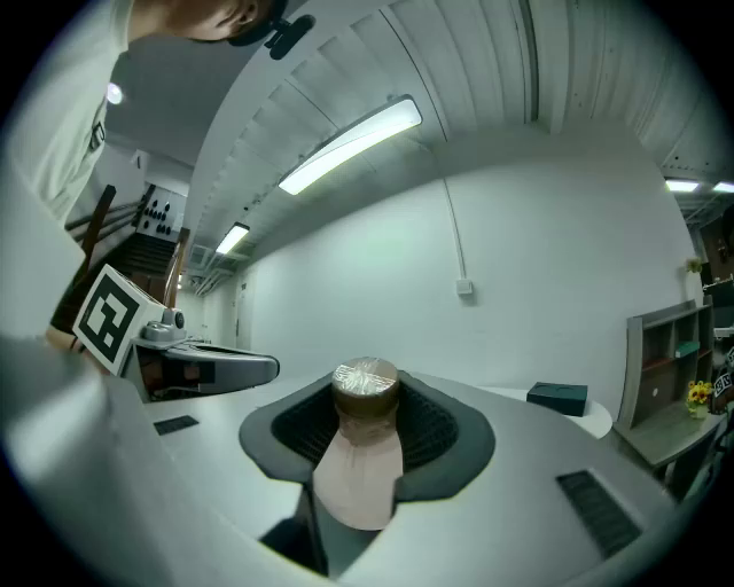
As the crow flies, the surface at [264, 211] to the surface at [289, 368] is 2.16 meters.
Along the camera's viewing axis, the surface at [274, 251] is 2.50 meters out.
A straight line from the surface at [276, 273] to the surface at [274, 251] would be 0.43 meters long.
